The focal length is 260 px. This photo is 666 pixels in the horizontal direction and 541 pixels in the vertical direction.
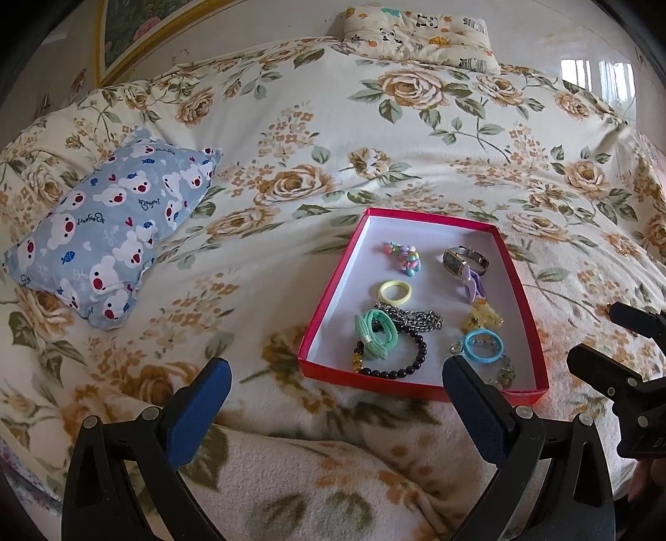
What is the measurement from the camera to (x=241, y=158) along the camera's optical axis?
0.63m

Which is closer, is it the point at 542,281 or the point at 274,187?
the point at 542,281

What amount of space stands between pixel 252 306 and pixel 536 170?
0.81 m

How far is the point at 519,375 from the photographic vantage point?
0.644 ft

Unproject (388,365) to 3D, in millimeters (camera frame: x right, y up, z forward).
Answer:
(50, -78, 237)

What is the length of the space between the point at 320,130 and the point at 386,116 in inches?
6.84

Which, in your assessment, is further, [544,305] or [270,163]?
[270,163]

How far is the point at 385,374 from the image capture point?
0.23m

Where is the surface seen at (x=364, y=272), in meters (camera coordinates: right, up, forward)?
(0.037, 0.015, 0.348)

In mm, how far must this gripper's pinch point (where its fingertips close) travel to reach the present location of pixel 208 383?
66

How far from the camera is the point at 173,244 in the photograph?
54.0 cm

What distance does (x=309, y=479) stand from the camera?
149mm

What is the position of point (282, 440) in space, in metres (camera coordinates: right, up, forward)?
(-0.046, -0.135, 0.191)

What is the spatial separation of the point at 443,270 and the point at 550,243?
0.26m

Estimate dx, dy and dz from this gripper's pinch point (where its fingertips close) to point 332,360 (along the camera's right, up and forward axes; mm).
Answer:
(-4, -40, 116)

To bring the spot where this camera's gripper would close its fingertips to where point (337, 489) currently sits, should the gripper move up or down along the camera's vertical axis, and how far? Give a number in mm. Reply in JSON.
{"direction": "down", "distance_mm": 112}

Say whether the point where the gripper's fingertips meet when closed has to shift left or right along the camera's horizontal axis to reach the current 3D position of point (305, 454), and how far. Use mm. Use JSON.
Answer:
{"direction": "left", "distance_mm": 24}

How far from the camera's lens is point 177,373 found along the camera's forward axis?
10.24 inches

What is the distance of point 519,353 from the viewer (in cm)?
21.5

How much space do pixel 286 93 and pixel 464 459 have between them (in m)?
0.80

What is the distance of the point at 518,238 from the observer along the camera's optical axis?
1.259 ft

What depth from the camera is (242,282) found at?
0.38 metres

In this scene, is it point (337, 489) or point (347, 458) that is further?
point (347, 458)

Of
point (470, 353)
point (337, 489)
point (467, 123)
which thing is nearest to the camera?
point (337, 489)

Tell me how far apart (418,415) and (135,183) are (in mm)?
660

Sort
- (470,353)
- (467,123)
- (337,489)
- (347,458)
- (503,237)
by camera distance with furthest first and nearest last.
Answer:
(467,123), (503,237), (470,353), (347,458), (337,489)

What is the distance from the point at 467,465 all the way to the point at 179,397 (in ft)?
0.68
